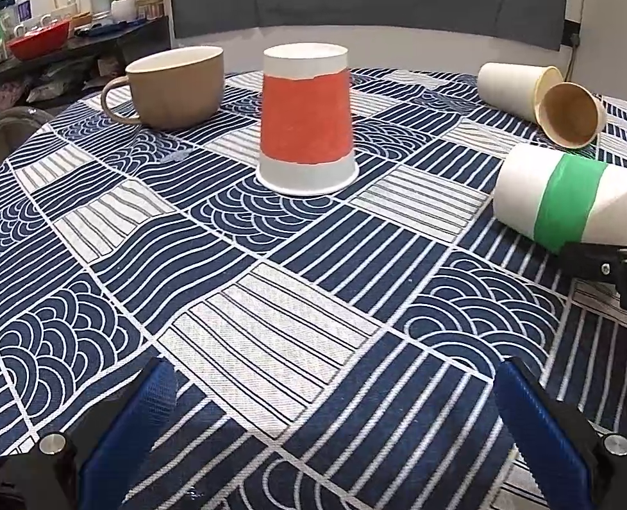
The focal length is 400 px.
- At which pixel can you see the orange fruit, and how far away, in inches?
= Can't see any orange fruit
- depth of the beige mug
I need it in inches. Just the number.
= 12.7
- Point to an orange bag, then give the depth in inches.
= No orange bag in this image
- Guess how far the white cup at pixel x=517, y=86 is from the lens. I need it in inches. Just the number.
= 14.5
- Give the pixel coordinates of the red-banded paper cup.
= x=307, y=128
- Tell me how far it is between the spot at pixel x=359, y=470 and the spot at pixel x=525, y=354. I need it in inches. Just the number.
= 3.7
